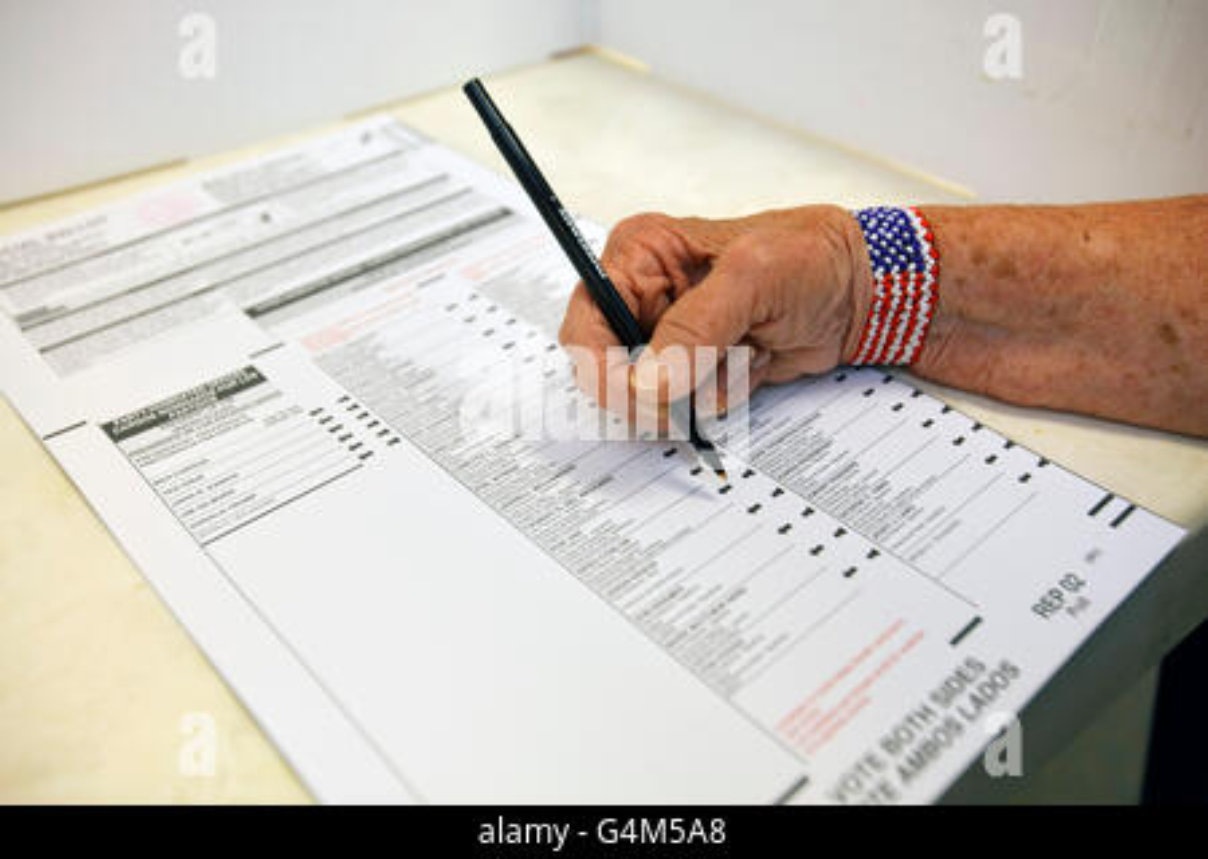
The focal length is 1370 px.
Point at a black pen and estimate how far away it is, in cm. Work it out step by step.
Location: (575, 250)
Edges: (468, 84), (720, 476)
Size in pixels = √((720 - 468)² + (476 - 84)²) = 466 px
True size ≈ 14.2 cm
Depth = focal length · true size / size in pixels = 1370 · 14.2 / 466 = 41.7 cm
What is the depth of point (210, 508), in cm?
40.0
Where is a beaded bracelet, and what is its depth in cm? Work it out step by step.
Location: (897, 285)
Edges: (895, 363), (903, 210)
Size in pixels = √((903 - 895)² + (363 - 210)²) = 153 px
True size ≈ 4.9 cm
Depth = focal length · true size / size in pixels = 1370 · 4.9 / 153 = 43.9 cm
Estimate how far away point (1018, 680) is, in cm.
35.0
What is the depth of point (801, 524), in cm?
39.1
